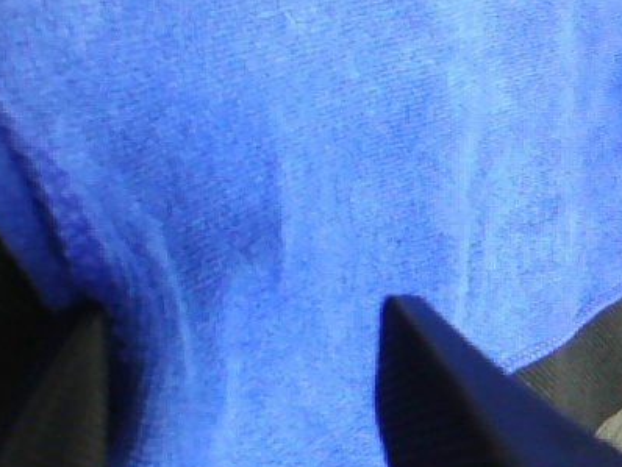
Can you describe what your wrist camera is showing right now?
A blue piece of cloth with soft folds and a stitched edge fills most of the view. Dark, blurry gripper fingers reach in from the bottom of the picture, and a darker surface shows at the lower right.

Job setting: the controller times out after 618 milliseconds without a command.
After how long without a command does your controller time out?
It times out after 618 milliseconds.

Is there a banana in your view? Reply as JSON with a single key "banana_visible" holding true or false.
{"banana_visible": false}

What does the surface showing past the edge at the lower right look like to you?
It looks like a dark, greyish-brown surface.

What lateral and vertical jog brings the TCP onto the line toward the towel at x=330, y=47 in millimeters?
right by 19 and up by 39

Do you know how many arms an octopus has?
An octopus has eight arms.

